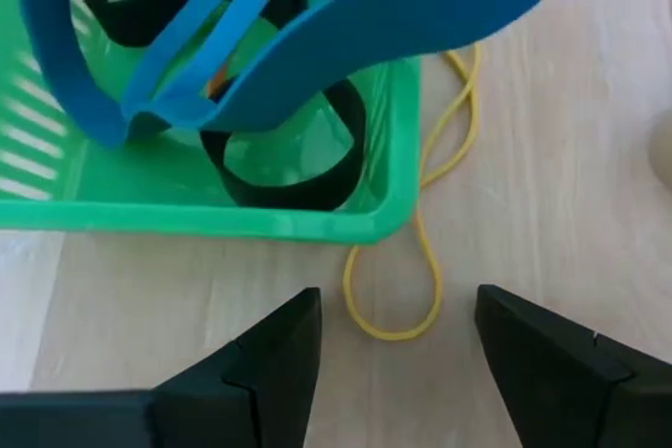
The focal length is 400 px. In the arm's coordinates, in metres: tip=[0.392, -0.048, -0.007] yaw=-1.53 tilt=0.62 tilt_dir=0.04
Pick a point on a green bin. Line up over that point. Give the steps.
Green bin: at (42, 181)
Where the gripper would land: (397, 299)
Offset right in the image ≈ -0.100 m
Offset up in the image ≈ 0.032 m
Image right, in the arm's axes = (cos(yaw), sin(yaw)) = (cos(-1.53), sin(-1.53)) = (0.041, -0.999)
Image up, in the arm's axes = (-sin(yaw), cos(yaw)) = (0.999, 0.041)
Move = offset right × image right + offset up × image up = -0.100 × (0.041, -0.999) + 0.032 × (0.999, 0.041) = (0.028, 0.101) m
New position = tip + move = (0.392, -0.048) + (0.028, 0.101) = (0.420, 0.053) m
Distance to move = √(0.028² + 0.101²) = 0.105 m
Already lined up (within 0.02 m)? 0.105 ≥ 0.02, so no
